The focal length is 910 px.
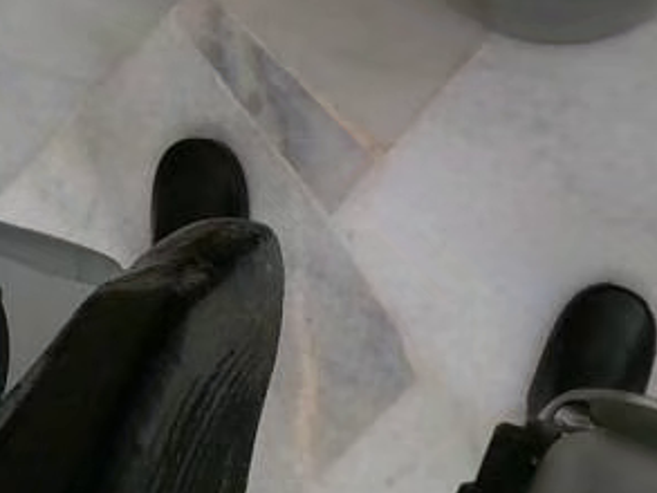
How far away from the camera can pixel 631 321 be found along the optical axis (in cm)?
57.2

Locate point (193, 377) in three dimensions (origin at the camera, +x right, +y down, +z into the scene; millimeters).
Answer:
(-11, 11, 76)

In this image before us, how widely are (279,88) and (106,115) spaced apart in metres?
0.136

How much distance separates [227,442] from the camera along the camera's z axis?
3.47 inches

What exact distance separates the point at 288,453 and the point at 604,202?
28.6 centimetres

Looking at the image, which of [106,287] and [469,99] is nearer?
[106,287]

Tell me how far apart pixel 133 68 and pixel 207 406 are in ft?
2.115

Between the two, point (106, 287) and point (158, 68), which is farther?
point (158, 68)

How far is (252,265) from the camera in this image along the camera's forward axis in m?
0.094

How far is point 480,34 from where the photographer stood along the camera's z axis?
0.618 meters

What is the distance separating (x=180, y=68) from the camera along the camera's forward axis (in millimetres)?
683

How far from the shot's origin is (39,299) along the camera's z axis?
0.366 metres

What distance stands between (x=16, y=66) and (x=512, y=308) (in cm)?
41.8

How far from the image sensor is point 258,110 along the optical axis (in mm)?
667

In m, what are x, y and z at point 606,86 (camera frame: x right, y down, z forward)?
(0.189, -0.108, 0.594)

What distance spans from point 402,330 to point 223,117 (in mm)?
203

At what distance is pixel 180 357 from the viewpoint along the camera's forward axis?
73mm

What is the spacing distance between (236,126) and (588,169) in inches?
10.07

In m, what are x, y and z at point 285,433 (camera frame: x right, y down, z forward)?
(-0.029, 0.134, 0.669)

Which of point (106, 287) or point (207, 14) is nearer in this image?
point (106, 287)

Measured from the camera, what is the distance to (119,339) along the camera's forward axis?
0.073m
